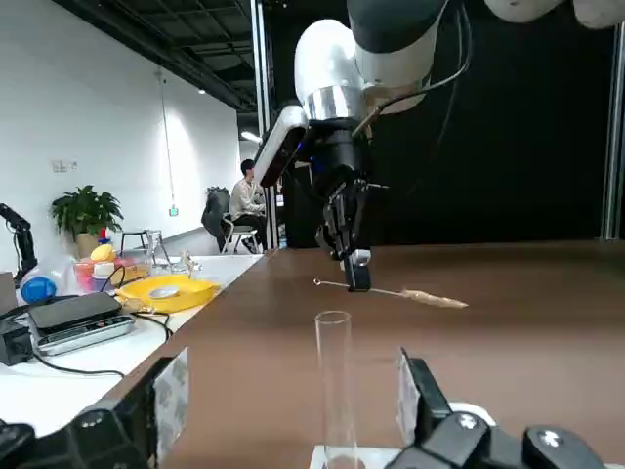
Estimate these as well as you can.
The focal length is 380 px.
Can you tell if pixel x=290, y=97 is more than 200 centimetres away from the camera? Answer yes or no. No.
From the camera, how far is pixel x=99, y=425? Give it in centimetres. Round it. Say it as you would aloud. Nine centimetres.
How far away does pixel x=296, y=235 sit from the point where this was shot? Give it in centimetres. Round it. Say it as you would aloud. One hundred forty-three centimetres.
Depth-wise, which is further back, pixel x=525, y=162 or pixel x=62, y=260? Pixel x=525, y=162.
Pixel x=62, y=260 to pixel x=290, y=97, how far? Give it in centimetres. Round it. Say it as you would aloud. Eighty-seven centimetres.
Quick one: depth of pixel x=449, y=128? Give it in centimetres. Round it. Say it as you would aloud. One hundred twenty-eight centimetres.
